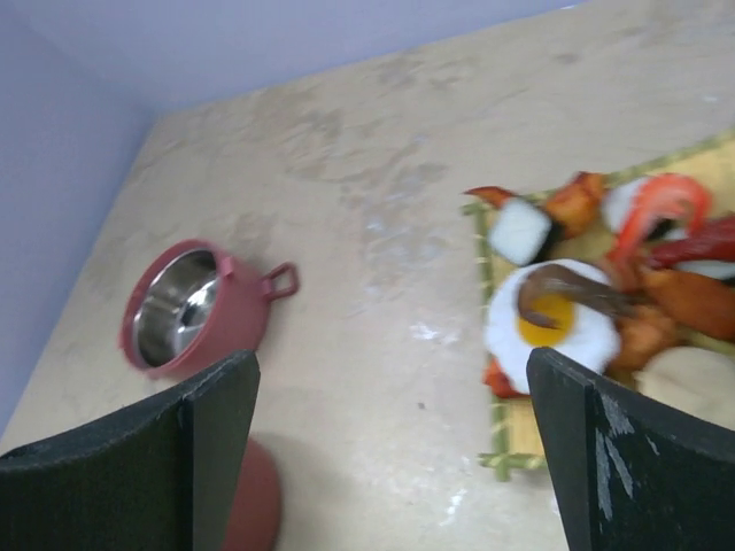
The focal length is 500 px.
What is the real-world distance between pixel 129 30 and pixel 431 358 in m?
0.628

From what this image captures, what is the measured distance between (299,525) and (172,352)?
245 millimetres

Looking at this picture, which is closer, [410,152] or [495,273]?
[495,273]

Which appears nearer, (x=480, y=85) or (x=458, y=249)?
(x=458, y=249)

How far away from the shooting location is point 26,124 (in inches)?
29.59

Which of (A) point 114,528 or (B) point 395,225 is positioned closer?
(A) point 114,528

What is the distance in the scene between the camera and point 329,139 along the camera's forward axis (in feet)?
1.946

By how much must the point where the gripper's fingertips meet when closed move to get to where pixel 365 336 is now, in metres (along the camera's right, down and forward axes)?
(-0.009, 0.026, 0.294)

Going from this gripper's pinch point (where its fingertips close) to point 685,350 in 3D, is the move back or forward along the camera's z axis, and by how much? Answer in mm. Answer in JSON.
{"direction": "forward", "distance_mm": 121}

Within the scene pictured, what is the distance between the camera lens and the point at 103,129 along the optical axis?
839 mm

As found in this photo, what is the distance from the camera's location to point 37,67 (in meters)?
0.763

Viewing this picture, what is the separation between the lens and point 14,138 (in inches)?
29.11

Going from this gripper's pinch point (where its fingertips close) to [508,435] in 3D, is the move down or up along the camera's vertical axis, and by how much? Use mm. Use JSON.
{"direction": "down", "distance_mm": 77}

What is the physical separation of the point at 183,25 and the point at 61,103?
0.874 ft

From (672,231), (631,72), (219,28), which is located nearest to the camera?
(672,231)

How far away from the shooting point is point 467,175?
45.7 centimetres

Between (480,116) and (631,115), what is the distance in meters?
0.138

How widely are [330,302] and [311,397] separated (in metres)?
0.091

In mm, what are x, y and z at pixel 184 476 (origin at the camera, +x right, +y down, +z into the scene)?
(-36, 40, 101)

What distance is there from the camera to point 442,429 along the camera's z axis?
0.367m

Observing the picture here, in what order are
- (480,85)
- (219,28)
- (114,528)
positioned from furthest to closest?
1. (219,28)
2. (480,85)
3. (114,528)

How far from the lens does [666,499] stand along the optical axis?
0.072 meters

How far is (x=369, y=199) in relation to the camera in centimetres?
51.4

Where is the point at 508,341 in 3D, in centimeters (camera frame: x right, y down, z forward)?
(9.4, 4.4, 32.5)

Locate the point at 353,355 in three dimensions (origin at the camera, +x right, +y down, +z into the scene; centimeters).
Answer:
(-1.2, 7.0, 44.1)

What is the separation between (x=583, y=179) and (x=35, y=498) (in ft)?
1.157

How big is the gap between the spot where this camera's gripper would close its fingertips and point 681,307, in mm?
215
